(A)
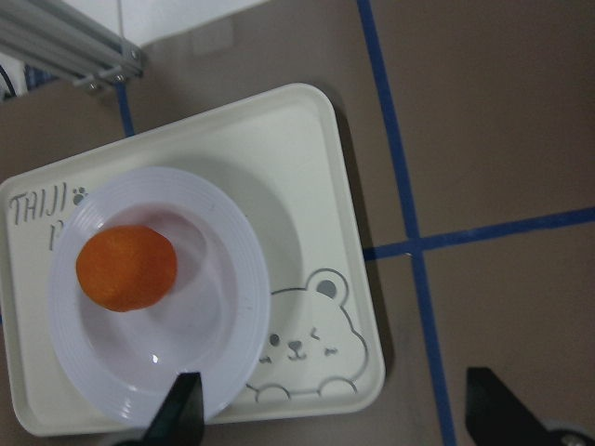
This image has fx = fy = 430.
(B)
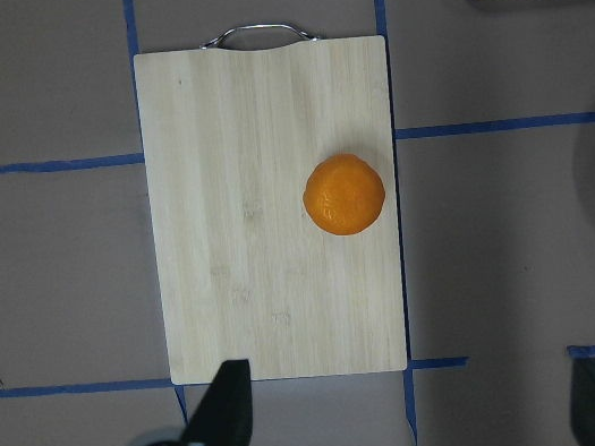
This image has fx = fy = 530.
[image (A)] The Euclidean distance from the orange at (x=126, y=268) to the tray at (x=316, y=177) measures 16.6 cm.
